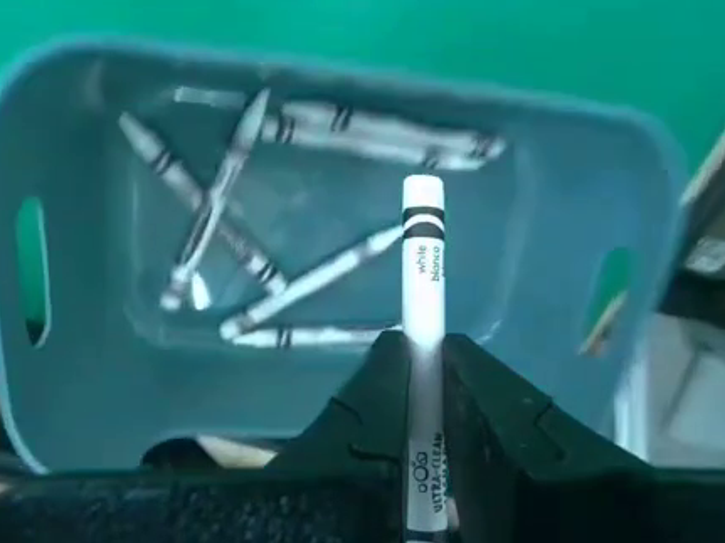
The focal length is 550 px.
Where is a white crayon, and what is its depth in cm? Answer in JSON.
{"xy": [423, 190], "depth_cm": 10.3}
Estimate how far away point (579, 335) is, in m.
0.217
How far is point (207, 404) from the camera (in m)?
0.218
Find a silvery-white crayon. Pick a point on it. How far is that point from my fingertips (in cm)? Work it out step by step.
Where the fingertips would meet: at (427, 357), depth ~ 11.0 cm
Silvery-white crayon: at (246, 133), depth ~ 21.1 cm
Forward = object depth - fingertip depth = 21.1 - 11.0 = 10.1 cm
Right of the fingertips ~ -6.1 cm
Down from the fingertips ~ -6.9 cm
Distance = sqrt(forward**2 + right**2 + down**2) = sqrt(10.1**2 + (-6.1)**2 + (-6.9)**2) = 13.7 cm
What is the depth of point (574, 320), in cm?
22.0
